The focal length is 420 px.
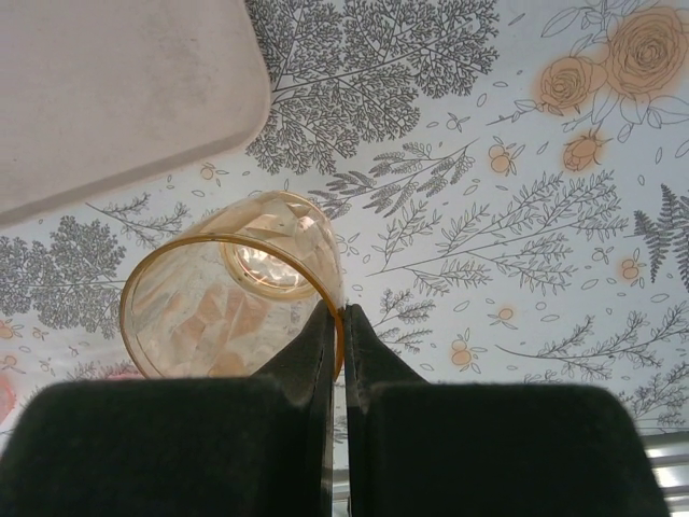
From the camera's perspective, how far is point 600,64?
22.4 cm

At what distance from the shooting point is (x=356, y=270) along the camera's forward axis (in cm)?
27.3

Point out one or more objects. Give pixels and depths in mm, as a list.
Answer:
- pink tray (107, 97): 244 mm

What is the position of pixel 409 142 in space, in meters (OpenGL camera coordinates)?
(0.036, 0.066, -0.244)

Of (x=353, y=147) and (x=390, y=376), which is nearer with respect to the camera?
(x=390, y=376)

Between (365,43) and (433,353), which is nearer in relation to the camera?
(365,43)

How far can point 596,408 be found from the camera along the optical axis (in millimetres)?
34

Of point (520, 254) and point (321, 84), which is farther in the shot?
point (520, 254)

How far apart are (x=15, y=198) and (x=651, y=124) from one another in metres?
0.386

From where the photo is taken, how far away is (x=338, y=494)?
33.7 cm

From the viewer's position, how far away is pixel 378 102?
0.781ft

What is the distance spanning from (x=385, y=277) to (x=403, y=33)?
0.141 meters

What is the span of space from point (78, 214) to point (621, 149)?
13.17 inches

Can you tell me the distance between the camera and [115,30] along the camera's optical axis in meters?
0.232

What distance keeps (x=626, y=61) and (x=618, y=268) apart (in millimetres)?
119

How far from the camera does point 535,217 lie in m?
0.254

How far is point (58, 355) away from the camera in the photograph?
0.313 meters

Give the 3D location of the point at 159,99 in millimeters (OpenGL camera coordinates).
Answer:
(-108, 91, -243)
